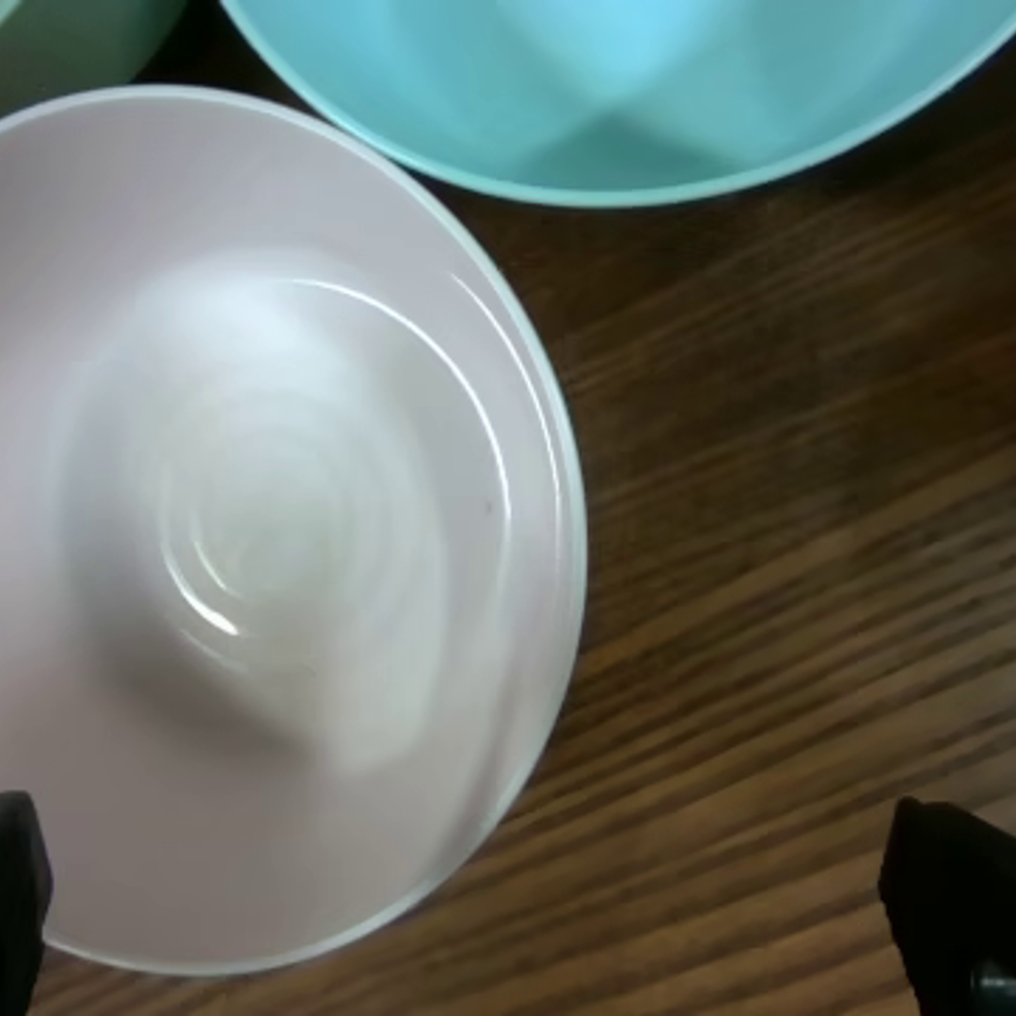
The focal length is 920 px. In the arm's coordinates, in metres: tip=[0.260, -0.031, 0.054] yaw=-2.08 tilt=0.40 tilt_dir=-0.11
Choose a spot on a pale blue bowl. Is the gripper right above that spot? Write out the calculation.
Pale blue bowl: at (599, 103)
Going straight down, the gripper lands at: (517, 764)
Gap right in the image ~ 0.007 m
Gap up in the image ~ 0.098 m
Image right, in the arm's axes = (cos(yaw), sin(yaw)) = (cos(-2.08), sin(-2.08)) = (-0.487, -0.873)
Image up, in the arm's axes = (-sin(yaw), cos(yaw)) = (0.873, -0.487)
Move = gap right * image right + gap up * image up = 0.007 * (-0.487, -0.873) + 0.098 * (0.873, -0.487) = (0.082, -0.054) m
Target = tip + move = (0.260, -0.031) + (0.082, -0.054) = (0.342, -0.085) m
Distance to move = sqrt(0.082**2 + (-0.054)**2) = 0.098 m
Lined up (within 0.02 m)? 0.098 >= 0.02, so no
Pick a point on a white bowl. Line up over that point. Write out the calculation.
White bowl: at (179, 495)
Going straight down, the gripper lands at: (517, 764)
Gap right in the image ~ -0.070 m
Gap up in the image ~ 0.031 m
Image right, in the arm's axes = (cos(yaw), sin(yaw)) = (cos(-2.08), sin(-2.08)) = (-0.487, -0.873)
Image up, in the arm's axes = (-sin(yaw), cos(yaw)) = (0.873, -0.487)
Move = gap right * image right + gap up * image up = -0.070 * (-0.487, -0.873) + 0.031 * (0.873, -0.487) = (0.061, 0.046) m
Target = tip + move = (0.260, -0.031) + (0.061, 0.046) = (0.321, 0.015) m
Distance to move = sqrt(0.061**2 + 0.046**2) = 0.076 m
Lined up already (within 0.02 m)? 0.076 >= 0.02, so no
